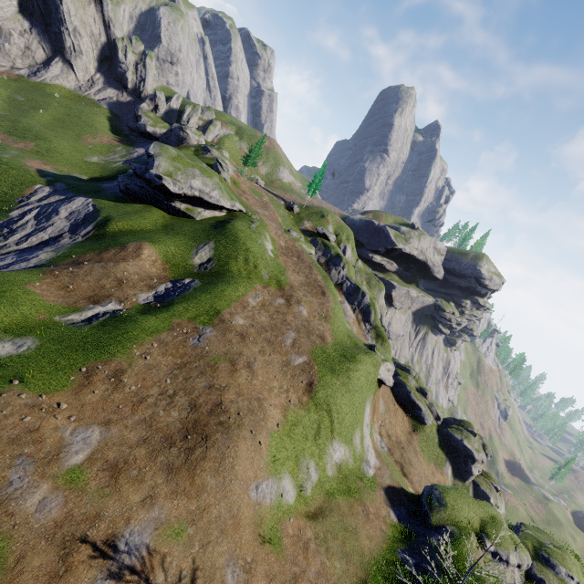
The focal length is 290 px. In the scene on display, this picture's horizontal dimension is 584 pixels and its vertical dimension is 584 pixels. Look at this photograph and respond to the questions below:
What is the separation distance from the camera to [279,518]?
16.0 metres

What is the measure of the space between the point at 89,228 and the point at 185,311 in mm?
17625

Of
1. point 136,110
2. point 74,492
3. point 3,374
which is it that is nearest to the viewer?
point 74,492

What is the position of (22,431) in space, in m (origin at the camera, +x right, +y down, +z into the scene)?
(-11.81, 6.09, 12.79)

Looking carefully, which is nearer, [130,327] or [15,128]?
[130,327]

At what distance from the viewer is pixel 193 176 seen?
37.2m

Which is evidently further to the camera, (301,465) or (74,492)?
(301,465)

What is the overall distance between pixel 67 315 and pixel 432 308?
3016 inches

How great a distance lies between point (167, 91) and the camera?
7162 centimetres

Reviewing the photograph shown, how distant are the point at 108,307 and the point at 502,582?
35404 millimetres

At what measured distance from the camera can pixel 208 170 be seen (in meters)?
40.0

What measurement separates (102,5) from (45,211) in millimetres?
61535

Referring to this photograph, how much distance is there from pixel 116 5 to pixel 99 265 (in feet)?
316

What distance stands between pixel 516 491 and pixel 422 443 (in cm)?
6742

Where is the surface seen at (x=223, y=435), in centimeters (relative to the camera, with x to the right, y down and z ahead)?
(-381, 795, 1616)

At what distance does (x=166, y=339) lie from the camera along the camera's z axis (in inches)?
807

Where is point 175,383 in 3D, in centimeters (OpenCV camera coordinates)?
(-717, 565, 1798)

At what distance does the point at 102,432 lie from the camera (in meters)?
14.3

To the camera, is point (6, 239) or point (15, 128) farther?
point (15, 128)

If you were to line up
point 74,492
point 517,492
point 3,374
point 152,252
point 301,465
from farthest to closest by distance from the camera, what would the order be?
point 517,492 → point 152,252 → point 301,465 → point 3,374 → point 74,492

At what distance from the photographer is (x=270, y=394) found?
2072cm

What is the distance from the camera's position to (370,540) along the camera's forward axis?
1842 cm

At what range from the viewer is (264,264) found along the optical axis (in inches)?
1340
